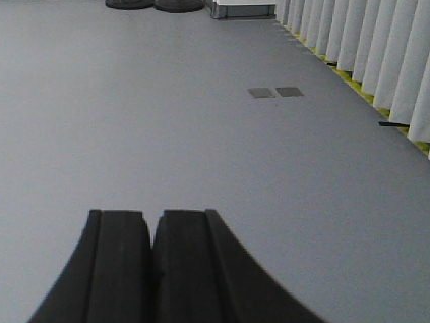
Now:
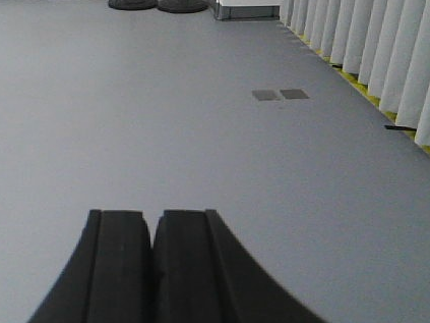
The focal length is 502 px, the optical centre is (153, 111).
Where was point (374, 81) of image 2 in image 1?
[368, 78]
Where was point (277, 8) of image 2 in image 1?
[273, 7]
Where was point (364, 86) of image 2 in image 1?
[358, 83]
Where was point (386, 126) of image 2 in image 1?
[380, 123]
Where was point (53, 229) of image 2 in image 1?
[51, 224]
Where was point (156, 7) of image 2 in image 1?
[153, 6]
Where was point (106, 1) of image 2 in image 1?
[103, 0]
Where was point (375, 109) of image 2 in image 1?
[369, 106]
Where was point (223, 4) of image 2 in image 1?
[219, 3]
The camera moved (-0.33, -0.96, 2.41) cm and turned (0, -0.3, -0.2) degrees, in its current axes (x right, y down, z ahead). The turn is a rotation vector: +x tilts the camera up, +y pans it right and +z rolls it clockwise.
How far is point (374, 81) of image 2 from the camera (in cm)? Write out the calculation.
Match in image 1: (368, 78)
Lens distortion: small
Without the rotation = (368, 78) rotated by (0, 0.3, 0.2) degrees = (371, 79)
Shift in x = 371 − 374 = -3 px, too small to triangulate
Depth ≈ 225.8 cm
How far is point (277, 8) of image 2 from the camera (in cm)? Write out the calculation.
Match in image 1: (273, 7)
Lens distortion: small
Without the rotation = (273, 7) rotated by (0, 0.3, 0.2) degrees = (276, 7)
Shift in x = 276 − 277 = -1 px, too small to triangulate
Depth ≈ 353.5 cm
